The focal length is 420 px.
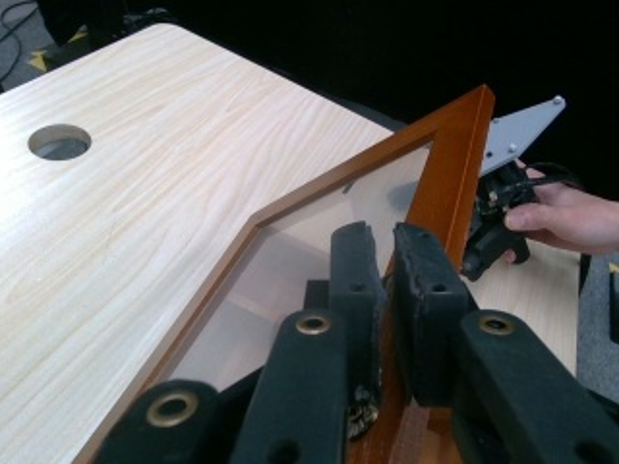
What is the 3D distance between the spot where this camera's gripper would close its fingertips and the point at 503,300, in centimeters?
34.4

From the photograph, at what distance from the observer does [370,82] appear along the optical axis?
78.4 cm

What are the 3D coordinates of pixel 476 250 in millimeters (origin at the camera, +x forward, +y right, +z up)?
(345, 142, -16)

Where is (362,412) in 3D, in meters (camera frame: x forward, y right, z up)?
(0.083, 0.011, -0.036)

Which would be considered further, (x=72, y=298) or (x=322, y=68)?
(x=322, y=68)

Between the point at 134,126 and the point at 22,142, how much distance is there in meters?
0.095

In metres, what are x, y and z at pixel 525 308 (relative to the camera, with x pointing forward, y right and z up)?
(0.403, 0.216, -0.076)

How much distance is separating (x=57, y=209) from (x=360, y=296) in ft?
1.157

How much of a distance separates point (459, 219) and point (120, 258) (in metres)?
0.288

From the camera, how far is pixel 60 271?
0.325 m

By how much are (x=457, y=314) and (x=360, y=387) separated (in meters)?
0.024

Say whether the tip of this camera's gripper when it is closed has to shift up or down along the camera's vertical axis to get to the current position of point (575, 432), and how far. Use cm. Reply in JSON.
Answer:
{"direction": "down", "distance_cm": 1.7}

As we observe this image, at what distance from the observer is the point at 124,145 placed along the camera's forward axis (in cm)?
41.6

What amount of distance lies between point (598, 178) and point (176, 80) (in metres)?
0.667

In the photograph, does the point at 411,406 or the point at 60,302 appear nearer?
the point at 411,406

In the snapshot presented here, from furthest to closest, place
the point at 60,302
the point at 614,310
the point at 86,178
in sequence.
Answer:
the point at 614,310 > the point at 86,178 > the point at 60,302

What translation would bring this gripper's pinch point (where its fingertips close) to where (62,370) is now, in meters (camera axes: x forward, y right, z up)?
(0.171, -0.178, -0.082)

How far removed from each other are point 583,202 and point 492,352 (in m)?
0.360

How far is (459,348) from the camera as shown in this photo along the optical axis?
0.072 meters

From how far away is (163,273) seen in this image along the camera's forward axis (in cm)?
34.1

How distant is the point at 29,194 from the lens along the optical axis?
361 mm

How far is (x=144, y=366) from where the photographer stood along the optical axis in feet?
0.950

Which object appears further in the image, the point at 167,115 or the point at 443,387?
the point at 167,115

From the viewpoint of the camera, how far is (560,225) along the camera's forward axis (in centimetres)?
33.7

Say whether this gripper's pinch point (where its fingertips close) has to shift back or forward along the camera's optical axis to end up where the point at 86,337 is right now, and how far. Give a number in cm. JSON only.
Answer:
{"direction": "forward", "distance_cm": 18.7}

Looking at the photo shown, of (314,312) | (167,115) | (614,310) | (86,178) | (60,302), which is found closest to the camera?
(314,312)

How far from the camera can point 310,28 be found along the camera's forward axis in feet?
2.576
